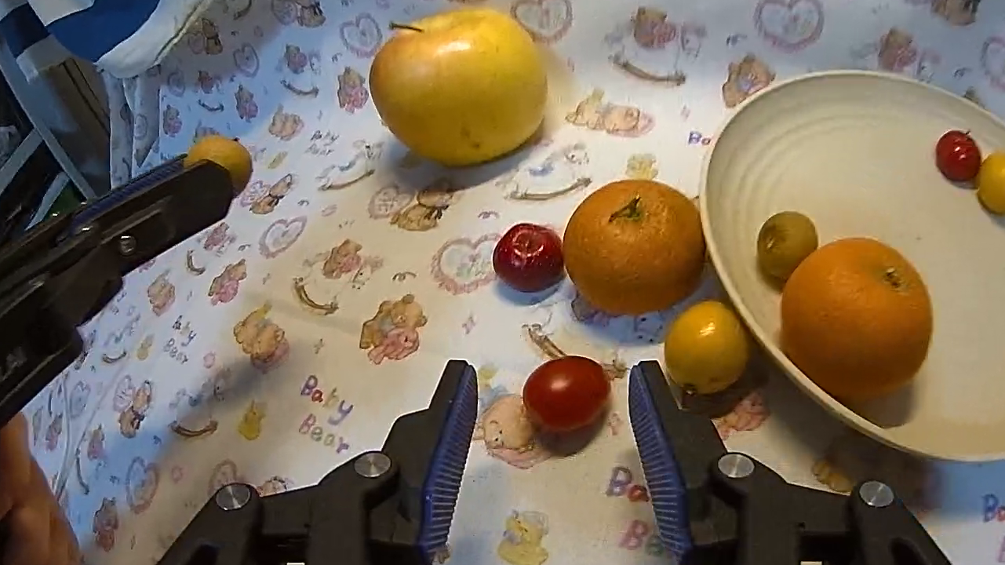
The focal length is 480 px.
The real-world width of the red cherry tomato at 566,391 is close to 2.6 centimetres.
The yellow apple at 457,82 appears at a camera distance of 20.5 centimetres.
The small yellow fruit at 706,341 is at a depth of 13.5 centimetres.
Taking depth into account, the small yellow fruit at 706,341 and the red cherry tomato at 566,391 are 4.4 centimetres apart.
